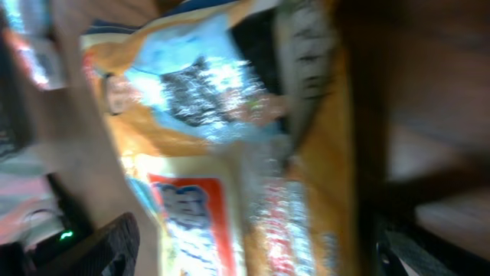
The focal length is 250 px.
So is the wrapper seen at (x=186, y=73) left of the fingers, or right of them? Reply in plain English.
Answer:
Horizontally, the wrapper seen at (x=186, y=73) is offset from the gripper to the left.
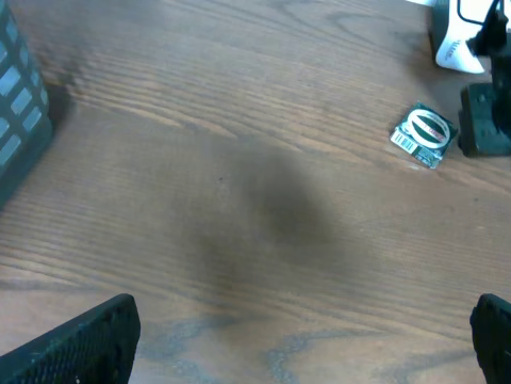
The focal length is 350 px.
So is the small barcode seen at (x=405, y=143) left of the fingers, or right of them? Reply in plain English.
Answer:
Horizontally, the small barcode seen at (x=405, y=143) is offset from the gripper to the right.
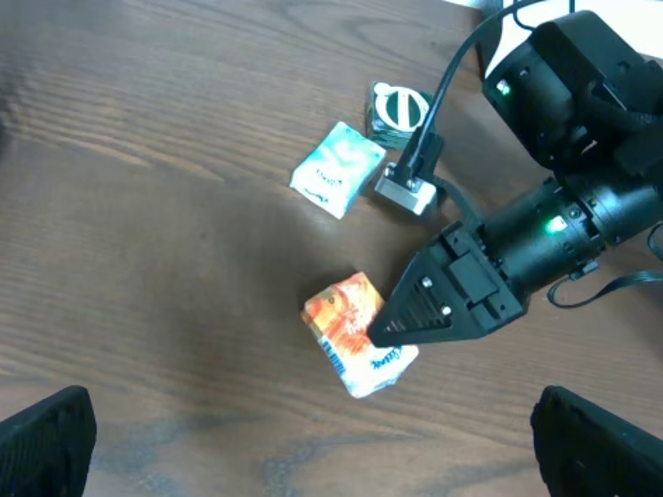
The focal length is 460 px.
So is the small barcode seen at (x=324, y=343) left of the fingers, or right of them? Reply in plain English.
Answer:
Horizontally, the small barcode seen at (x=324, y=343) is offset from the gripper to the right.
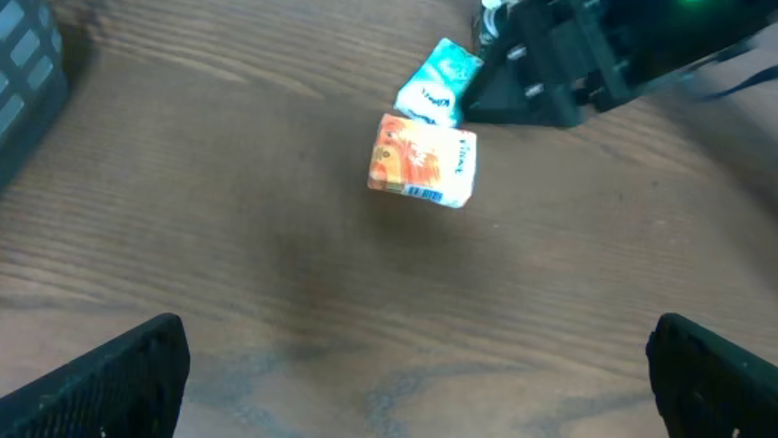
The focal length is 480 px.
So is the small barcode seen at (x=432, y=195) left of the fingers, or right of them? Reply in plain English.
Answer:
Horizontally, the small barcode seen at (x=432, y=195) is offset from the gripper to the right.
